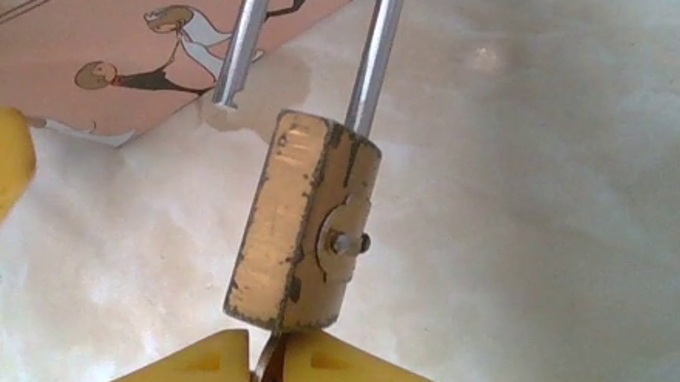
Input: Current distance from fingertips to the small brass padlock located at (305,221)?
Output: Looks like 31 mm.
